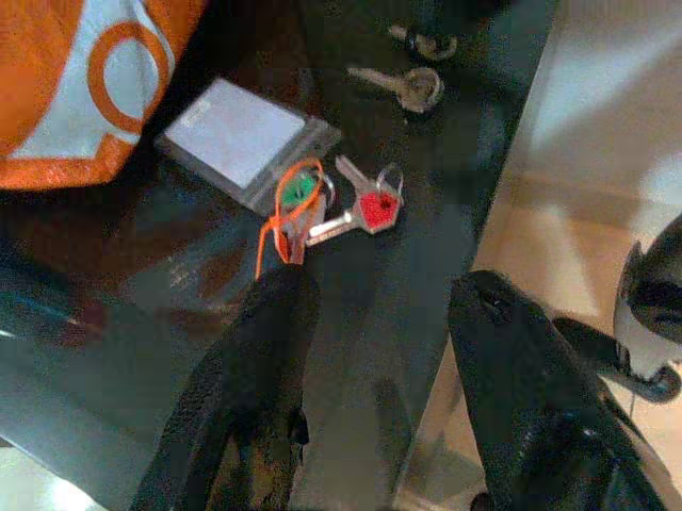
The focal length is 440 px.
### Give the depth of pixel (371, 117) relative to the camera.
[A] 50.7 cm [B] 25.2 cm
[B] 25.2 cm

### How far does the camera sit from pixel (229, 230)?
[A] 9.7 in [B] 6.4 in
[A] 9.7 in

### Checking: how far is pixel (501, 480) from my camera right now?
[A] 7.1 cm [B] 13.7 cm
[A] 7.1 cm

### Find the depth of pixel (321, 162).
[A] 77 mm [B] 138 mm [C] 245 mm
[C] 245 mm

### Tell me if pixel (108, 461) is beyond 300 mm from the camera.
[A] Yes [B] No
[B] No

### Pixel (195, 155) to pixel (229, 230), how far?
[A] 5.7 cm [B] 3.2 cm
[A] 5.7 cm

